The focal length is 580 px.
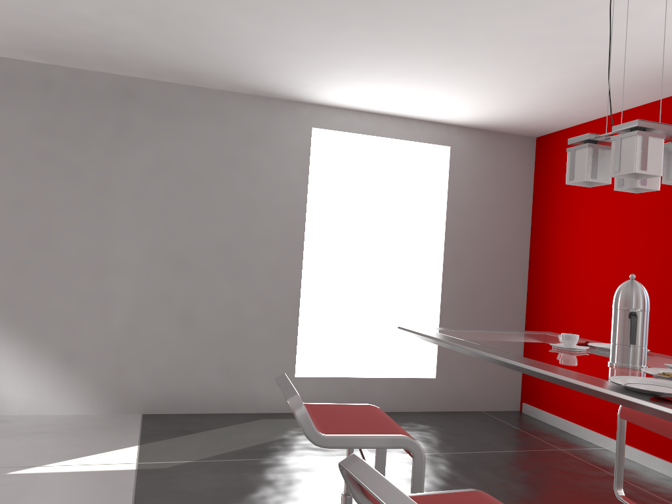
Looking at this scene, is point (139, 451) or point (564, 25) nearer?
point (564, 25)

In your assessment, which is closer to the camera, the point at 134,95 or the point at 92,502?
the point at 92,502

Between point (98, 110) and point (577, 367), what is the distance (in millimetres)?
3965

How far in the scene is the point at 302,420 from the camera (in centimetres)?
173

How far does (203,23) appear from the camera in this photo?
3386mm

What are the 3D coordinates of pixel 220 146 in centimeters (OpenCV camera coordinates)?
(-93, -85, 469)

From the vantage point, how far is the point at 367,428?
1845mm

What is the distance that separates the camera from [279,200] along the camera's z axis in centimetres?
483

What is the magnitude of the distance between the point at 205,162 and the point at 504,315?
3042 millimetres

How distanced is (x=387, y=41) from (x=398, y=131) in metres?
1.72

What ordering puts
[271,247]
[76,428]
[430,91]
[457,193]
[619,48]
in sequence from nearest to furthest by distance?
[619,48], [76,428], [430,91], [271,247], [457,193]

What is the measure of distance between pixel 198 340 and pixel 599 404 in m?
3.19

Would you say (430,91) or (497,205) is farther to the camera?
(497,205)

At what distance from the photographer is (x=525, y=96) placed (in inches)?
171

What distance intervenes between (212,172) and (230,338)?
134cm

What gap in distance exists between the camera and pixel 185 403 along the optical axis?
460cm

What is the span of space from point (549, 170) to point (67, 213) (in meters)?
4.11

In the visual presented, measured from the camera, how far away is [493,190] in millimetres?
5418

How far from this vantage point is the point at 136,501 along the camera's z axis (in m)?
2.92

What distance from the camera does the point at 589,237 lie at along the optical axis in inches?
188

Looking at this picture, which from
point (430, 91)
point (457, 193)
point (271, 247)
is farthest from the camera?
point (457, 193)

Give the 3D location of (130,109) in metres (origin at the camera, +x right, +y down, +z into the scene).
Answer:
(-1.59, -1.10, 4.49)

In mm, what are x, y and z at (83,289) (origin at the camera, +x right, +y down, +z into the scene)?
(-1903, 280, 4390)
